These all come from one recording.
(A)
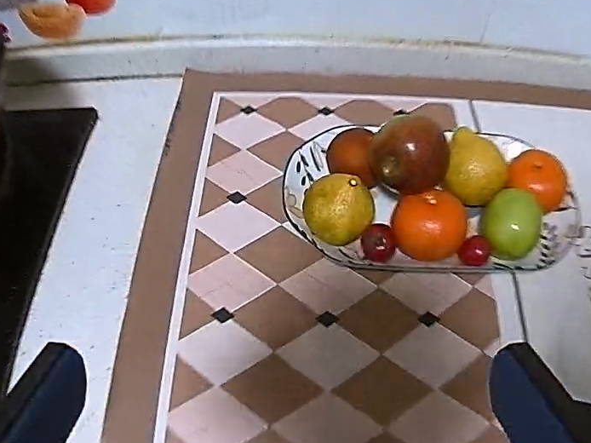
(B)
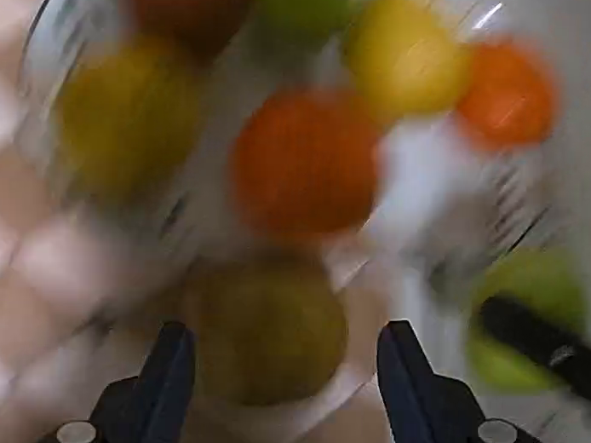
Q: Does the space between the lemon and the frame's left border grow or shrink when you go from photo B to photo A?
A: grow
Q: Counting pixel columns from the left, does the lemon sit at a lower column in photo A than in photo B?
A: no
